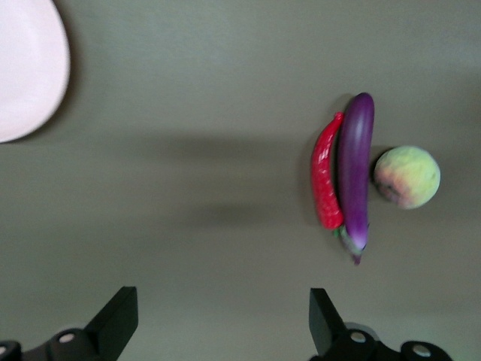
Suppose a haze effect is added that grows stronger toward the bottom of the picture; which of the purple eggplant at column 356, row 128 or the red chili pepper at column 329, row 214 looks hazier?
the red chili pepper

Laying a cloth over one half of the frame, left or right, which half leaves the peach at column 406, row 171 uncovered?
left

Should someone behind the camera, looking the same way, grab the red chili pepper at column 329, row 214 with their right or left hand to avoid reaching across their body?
right

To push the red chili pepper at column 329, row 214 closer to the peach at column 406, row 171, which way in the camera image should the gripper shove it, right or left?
right

